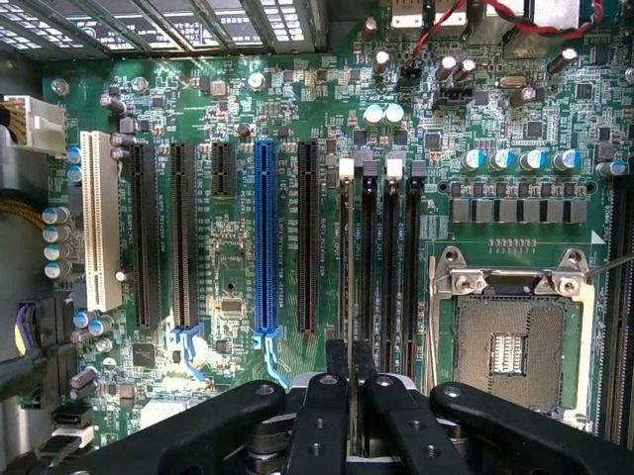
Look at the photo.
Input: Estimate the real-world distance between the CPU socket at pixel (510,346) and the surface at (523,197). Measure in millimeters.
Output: Roughly 71 mm
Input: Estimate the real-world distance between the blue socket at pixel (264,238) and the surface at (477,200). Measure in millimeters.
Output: Roughly 100 mm
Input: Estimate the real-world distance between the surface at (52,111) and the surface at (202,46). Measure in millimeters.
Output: Roughly 79 mm
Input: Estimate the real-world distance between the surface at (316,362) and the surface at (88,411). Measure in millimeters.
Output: Roughly 124 mm
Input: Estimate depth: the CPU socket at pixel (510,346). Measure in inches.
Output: Roughly 7.3 in
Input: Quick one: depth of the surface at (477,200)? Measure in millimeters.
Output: Roughly 178 mm
